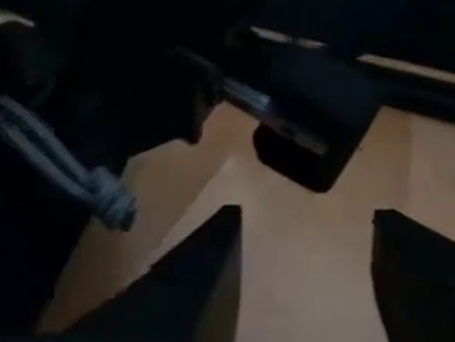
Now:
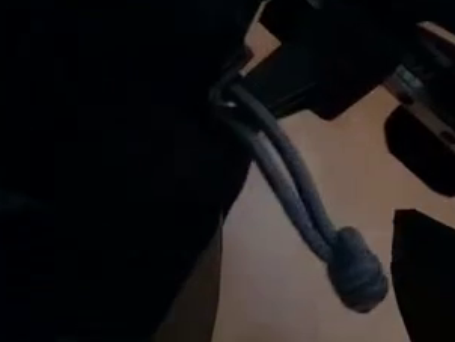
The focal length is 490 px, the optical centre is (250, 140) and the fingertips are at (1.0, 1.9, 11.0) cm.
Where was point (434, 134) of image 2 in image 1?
[280, 134]
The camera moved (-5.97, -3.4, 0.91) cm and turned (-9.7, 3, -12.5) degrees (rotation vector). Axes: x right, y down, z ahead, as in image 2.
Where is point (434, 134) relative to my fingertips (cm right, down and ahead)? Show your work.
Same point in image 1: (280, 134)
Lens distortion: small
Without the rotation = (280, 134) rotated by (9.7, -3, 12.5) degrees = (264, 55)
Parallax in x = 264 - 434 = -170 px
Pixels from centre = 264 - 250 = 14 px
Depth = (focal length * move right - pixels from centre * move ahead) / parallax = (490 * (-5.97) - 14 * 0.91) / (-170) = (-2925.3 - 12.74) / (-170) = -2938.04 / (-170) = 17.3 cm
Right of the camera = (x - centre x) * depth / focal length = (434 - 250) * 17.3 / 490 = 6.5 cm
Down from the camera = (y - centre y) * depth / focal length = (134 - 140) * 17.3 / 490 = -0.2 cm
From the fingertips = (right, down, depth) - fingertips = (6.5, -0.2, 17.3) - (1.0, 1.9, 11.0) = (5.5, -2.1, 6.3) cm
Between the fingers? no
